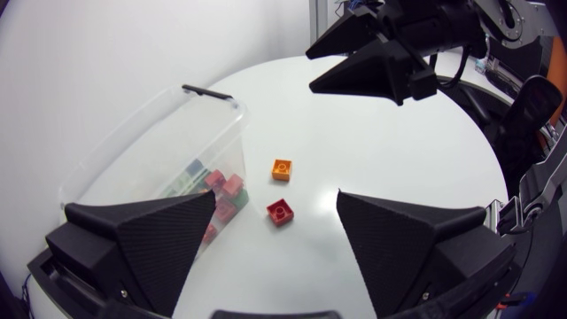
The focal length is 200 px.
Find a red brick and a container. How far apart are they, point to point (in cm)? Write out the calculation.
Red brick: at (281, 211), depth ~ 30.9 cm
Container: at (168, 133), depth ~ 31.9 cm
Difference across the image ~ 23.5 cm
Depth difference = 31.9 - 30.9 = 1.0 cm
Total distance = sqrt(difference across the image**2 + depth difference**2) = sqrt(23.5**2 + 1.0**2) = 23.5 cm
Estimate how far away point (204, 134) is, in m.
0.32
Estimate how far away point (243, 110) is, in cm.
22.0
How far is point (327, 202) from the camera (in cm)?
32.2
